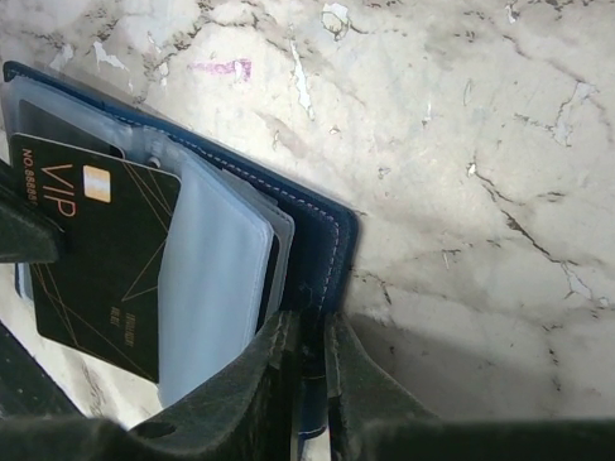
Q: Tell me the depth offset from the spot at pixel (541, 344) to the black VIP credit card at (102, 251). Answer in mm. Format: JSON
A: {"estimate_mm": 71}
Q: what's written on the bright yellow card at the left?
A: the card at the left is actually black, not yellow, and it says vip.
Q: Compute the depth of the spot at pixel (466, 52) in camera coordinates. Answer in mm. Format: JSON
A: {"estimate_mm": 113}
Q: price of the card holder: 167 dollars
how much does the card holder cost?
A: 167 dollars
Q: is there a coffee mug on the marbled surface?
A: no, there's no mug anywhere in view.
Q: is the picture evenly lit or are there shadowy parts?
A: it's unevenly lit, with the lower part of the surface in shadow and the upper part brighter.
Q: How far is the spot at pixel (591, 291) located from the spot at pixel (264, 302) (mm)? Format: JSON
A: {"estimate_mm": 80}
